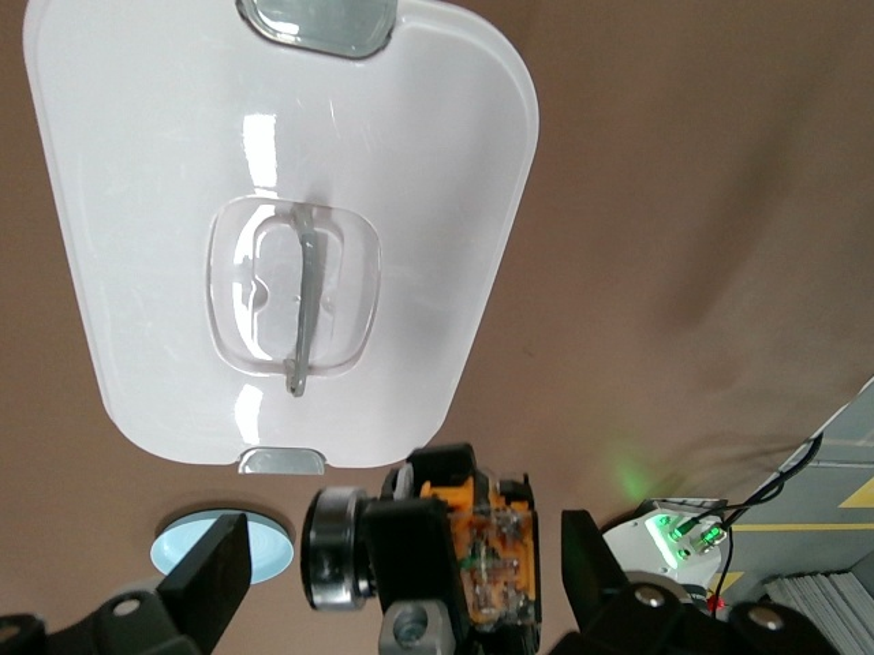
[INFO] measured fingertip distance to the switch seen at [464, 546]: 47 mm
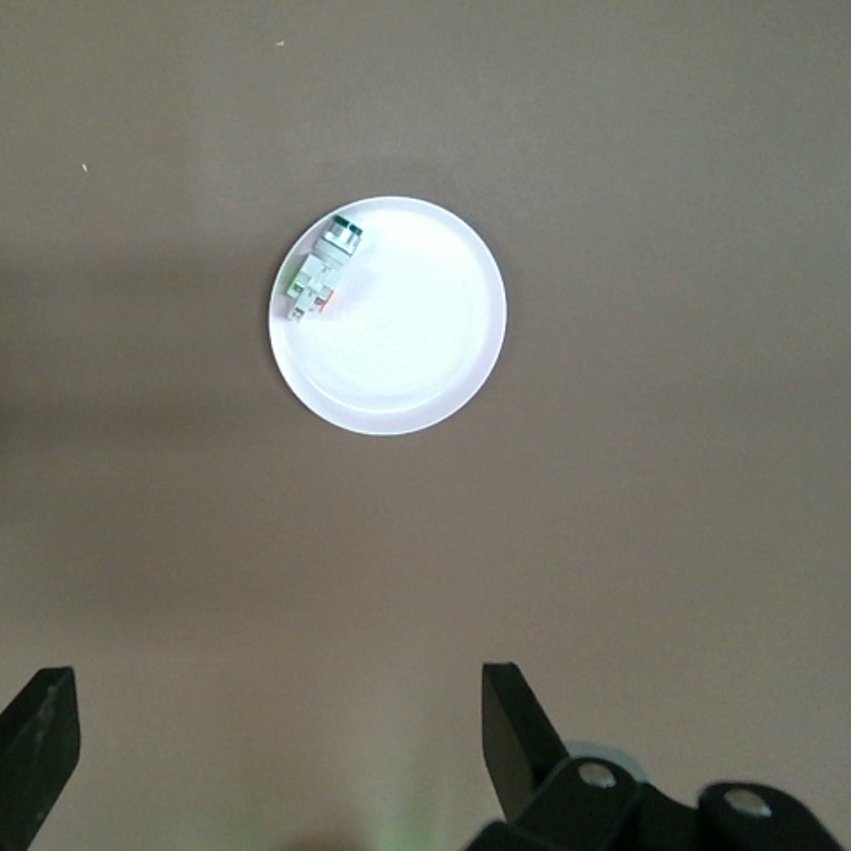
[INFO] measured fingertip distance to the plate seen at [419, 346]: 416 mm
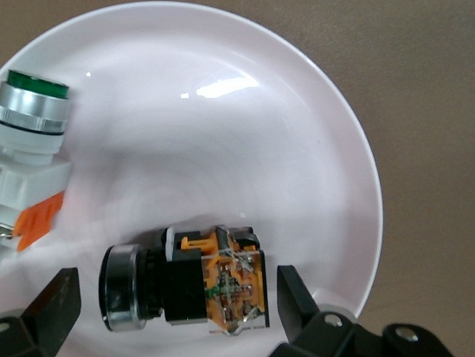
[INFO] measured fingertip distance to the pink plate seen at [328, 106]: 104 mm
